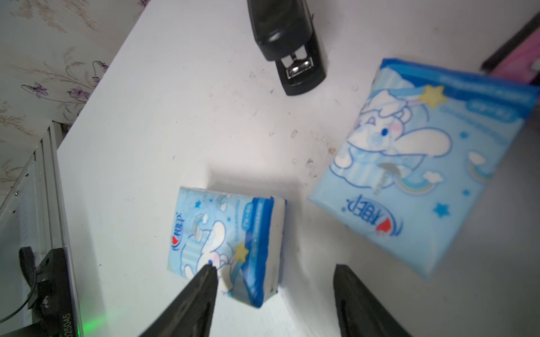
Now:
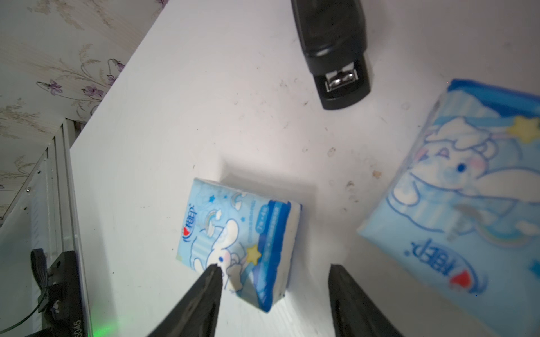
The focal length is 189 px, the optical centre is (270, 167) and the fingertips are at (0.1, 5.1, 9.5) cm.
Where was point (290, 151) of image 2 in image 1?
[259, 136]
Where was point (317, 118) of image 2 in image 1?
[281, 104]
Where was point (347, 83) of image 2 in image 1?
[304, 70]
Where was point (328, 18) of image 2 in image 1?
[276, 8]
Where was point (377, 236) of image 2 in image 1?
[321, 198]
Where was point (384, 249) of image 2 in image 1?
[327, 209]
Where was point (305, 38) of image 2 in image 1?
[257, 27]
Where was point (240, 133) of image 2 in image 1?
[215, 123]
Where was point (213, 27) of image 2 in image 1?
[188, 25]
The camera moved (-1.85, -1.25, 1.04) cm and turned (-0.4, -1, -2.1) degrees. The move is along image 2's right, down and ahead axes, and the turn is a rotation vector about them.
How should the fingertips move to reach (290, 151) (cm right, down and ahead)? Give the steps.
In image 1: (259, 136)
Lens distortion: small
Corrected for the turn = (259, 136) rotated by (0.4, 1, 2.1) degrees = (263, 134)
Parallax in x = 263 - 290 = -27 px
Pixels from centre = 263 - 270 = -7 px
Depth = (focal length * move right - pixels from centre * move ahead) / parallax = (189 * (-1.85) - (-7) * 1.04) / (-27) = (-349.65 - (-7.28)) / (-27) = -342.37 / (-27) = 12.7 cm
Right of the camera = (x - centre x) * depth / focal length = (290 - 270) * 12.7 / 189 = 1.3 cm
Down from the camera = (y - centre y) * depth / focal length = (151 - 167) * 12.7 / 189 = -1.1 cm
Offset = (right, down, depth) - fingertips = (1.3, -1.1, 12.7) - (0.1, 5.1, 9.5) = (1.2, -6.2, 3.2) cm
Between the fingers? no
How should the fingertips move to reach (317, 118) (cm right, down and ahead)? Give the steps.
In image 1: (281, 104)
Lens distortion: small
Corrected for the turn = (281, 104) rotated by (0.4, 1, 2.1) degrees = (287, 103)
Parallax in x = 287 - 317 = -30 px
Pixels from centre = 287 - 270 = 17 px
Depth = (focal length * move right - pixels from centre * move ahead) / parallax = (189 * (-1.85) - 17 * 1.04) / (-30) = (-349.65 - 17.68) / (-30) = -367.33 / (-30) = 12.2 cm
Right of the camera ~ 3.1 cm
Down from the camera ~ -3.0 cm
Offset = (right, down, depth) - fingertips = (3.1, -3.0, 12.2) - (0.1, 5.1, 9.5) = (3.0, -8.1, 2.7) cm
Between the fingers? no
